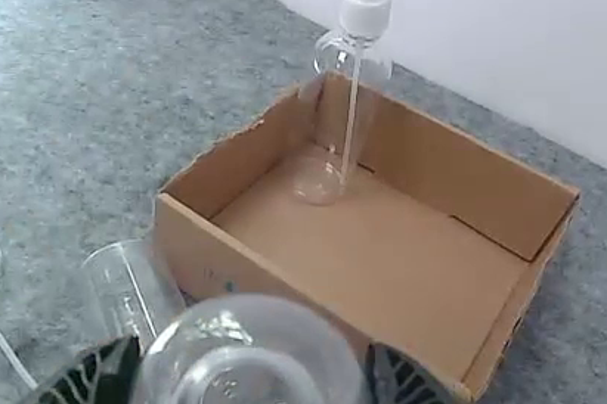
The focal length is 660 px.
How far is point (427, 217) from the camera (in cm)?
39.3
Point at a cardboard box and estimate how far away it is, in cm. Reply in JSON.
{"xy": [424, 264], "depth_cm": 36.8}
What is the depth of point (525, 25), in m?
0.445
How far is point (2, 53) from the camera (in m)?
0.451
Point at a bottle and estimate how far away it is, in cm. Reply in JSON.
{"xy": [349, 52], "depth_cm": 33.3}
